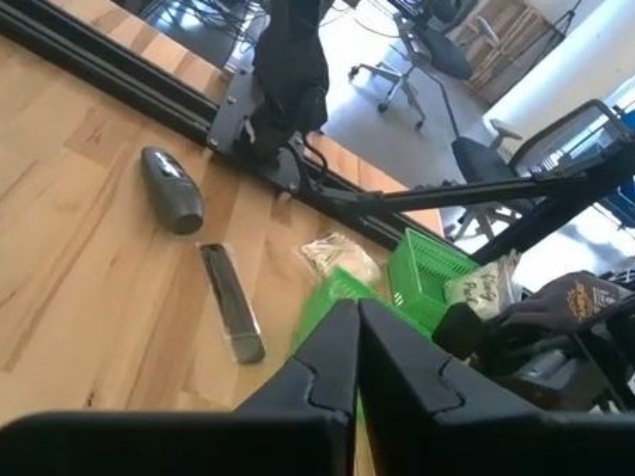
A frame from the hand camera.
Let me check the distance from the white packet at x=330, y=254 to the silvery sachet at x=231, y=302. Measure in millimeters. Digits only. 162
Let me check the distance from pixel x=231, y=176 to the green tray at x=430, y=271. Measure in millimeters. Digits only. 304
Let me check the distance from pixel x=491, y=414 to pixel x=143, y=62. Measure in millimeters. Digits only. 598
